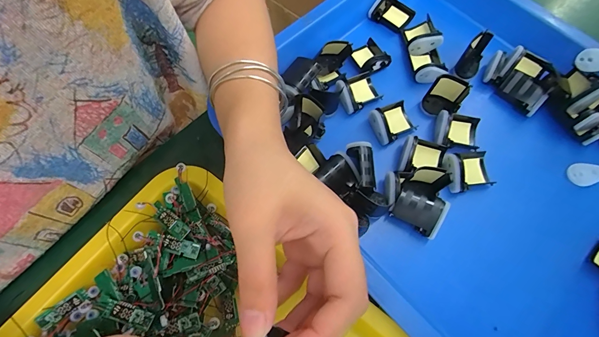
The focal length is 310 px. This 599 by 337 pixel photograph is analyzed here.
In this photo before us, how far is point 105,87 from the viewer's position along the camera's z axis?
21.8cm

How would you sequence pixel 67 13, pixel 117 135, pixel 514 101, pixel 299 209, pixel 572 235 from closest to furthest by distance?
pixel 299 209 < pixel 67 13 < pixel 117 135 < pixel 572 235 < pixel 514 101

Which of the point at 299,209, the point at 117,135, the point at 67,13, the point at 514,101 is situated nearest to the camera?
the point at 299,209

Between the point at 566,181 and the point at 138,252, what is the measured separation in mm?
390

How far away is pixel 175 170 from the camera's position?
0.27 metres

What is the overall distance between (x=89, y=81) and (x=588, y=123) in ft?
1.39

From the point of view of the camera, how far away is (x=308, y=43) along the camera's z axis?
0.36 m

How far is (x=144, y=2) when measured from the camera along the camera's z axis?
0.756 ft

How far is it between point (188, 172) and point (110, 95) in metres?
0.08

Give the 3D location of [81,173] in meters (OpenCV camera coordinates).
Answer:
(-0.169, 0.004, 0.242)

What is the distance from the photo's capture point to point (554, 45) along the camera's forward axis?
1.065ft

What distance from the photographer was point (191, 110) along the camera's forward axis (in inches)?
13.67

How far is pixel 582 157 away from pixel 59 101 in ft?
1.44

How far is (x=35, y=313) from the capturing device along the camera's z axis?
0.747 ft

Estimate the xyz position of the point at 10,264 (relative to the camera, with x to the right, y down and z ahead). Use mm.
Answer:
(-226, 75, 245)

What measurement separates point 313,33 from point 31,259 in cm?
34.4

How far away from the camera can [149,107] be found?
0.27 meters

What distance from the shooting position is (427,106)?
324 mm

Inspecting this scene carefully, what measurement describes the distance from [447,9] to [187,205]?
1.209 ft

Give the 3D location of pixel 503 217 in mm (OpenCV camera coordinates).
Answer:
(197, 47, 301)

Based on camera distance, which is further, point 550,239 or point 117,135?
point 550,239

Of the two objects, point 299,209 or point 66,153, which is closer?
point 299,209

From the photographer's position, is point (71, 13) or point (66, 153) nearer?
point (71, 13)
